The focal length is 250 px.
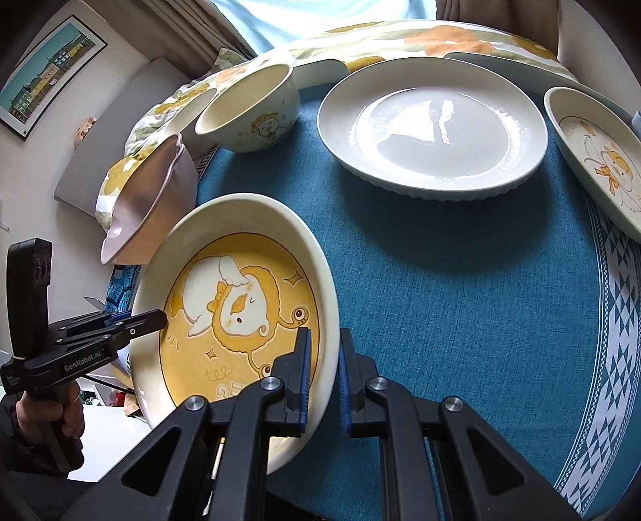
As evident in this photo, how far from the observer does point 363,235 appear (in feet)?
0.523

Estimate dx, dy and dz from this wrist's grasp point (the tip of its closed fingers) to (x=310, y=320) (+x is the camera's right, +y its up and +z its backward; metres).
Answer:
(-0.008, 0.009, -0.013)

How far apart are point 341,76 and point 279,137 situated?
11.5cm

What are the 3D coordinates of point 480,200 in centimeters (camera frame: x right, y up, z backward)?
(10.7, 4.9, -13.5)

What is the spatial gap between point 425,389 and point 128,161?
1.270 m

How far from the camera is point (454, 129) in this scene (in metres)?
0.155

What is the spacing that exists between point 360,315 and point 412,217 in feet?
0.234

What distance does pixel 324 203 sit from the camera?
0.180 metres

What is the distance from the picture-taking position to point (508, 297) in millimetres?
113

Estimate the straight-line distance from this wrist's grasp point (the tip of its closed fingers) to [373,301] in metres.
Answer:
0.039

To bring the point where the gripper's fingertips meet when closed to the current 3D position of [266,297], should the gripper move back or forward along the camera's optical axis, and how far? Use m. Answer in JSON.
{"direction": "forward", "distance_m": 0.031}

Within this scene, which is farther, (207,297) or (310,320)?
(207,297)

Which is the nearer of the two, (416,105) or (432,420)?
(432,420)

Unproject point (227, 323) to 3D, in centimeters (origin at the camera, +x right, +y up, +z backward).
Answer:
(-6.8, -3.6, -16.7)

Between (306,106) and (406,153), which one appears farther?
(306,106)

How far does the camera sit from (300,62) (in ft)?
0.713

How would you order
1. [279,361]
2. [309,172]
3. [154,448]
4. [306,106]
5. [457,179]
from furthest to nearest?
[306,106], [309,172], [457,179], [279,361], [154,448]

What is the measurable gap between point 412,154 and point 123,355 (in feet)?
1.192

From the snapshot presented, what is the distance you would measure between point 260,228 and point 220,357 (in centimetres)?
9.8

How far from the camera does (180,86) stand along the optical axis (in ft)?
3.480

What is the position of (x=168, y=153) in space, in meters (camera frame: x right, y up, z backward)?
(-0.199, 0.155, -0.247)

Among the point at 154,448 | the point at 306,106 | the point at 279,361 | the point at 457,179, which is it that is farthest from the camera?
the point at 306,106

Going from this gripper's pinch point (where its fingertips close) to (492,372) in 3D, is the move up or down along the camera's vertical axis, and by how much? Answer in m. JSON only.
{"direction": "down", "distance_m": 0.019}

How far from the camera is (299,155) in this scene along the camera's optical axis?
20.8cm

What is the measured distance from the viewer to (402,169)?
0.158m

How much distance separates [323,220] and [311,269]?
2.22 inches

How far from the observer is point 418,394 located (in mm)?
117
